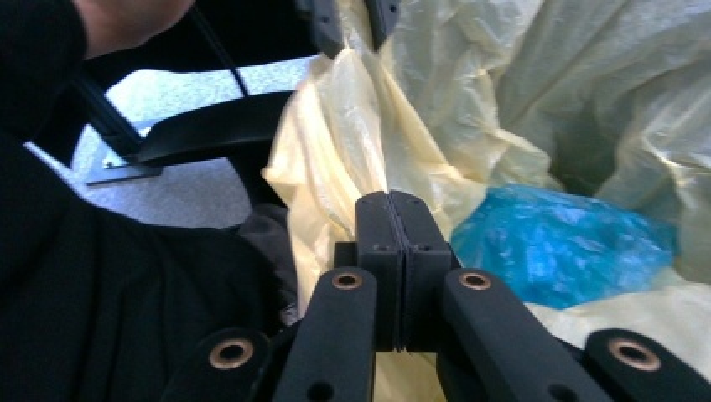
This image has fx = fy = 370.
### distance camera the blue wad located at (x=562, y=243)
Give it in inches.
7.9

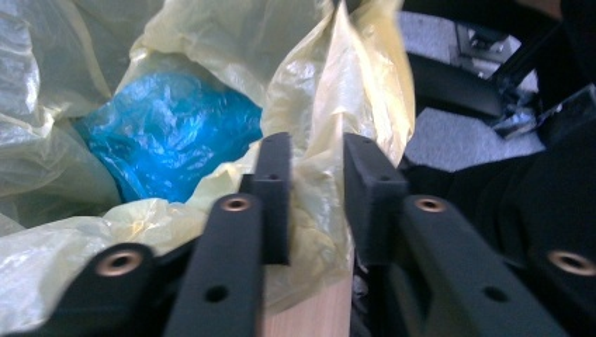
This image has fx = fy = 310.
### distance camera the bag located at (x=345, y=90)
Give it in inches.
4.8

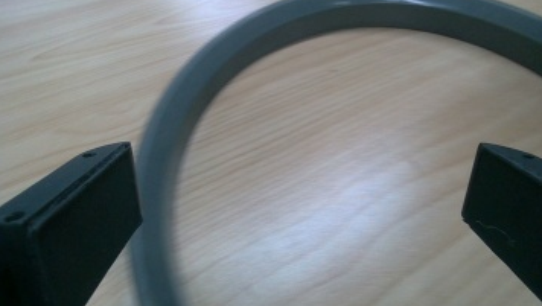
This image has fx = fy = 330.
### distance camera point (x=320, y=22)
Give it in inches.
8.0

